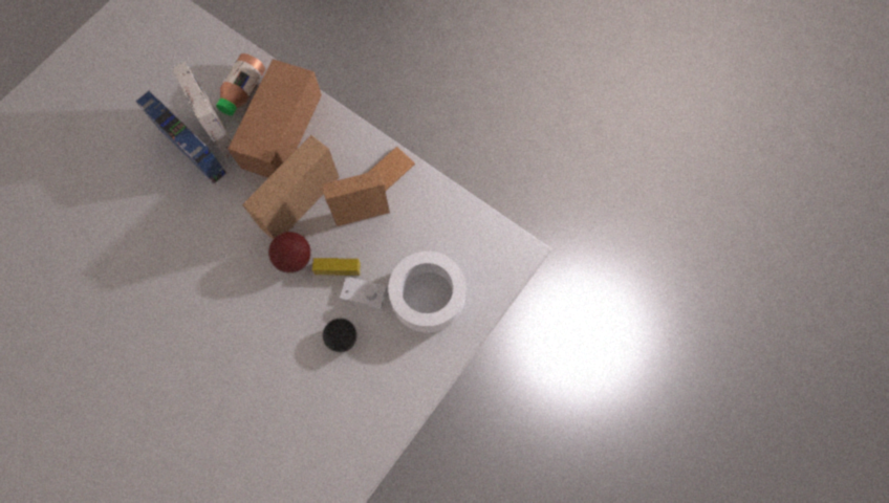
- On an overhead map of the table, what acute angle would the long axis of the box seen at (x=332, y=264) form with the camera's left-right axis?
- 1 degree.
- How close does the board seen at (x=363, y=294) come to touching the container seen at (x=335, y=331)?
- 0.031 m.
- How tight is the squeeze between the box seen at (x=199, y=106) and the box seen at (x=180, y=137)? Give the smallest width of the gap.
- 0.015 m.
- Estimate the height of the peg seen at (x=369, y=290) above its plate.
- 0.025 m.
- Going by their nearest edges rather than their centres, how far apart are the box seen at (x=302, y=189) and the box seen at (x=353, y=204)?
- 0.034 m.
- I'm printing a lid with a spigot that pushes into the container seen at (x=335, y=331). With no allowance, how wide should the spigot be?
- 0.047 m.
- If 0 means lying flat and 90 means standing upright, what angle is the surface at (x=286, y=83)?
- 0 degrees.
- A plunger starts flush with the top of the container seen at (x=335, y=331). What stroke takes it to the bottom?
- 0.019 m.
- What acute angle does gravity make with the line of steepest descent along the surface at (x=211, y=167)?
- 0 degrees.
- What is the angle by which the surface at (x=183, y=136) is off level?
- 0 degrees.
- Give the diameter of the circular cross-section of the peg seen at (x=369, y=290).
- 0.018 m.
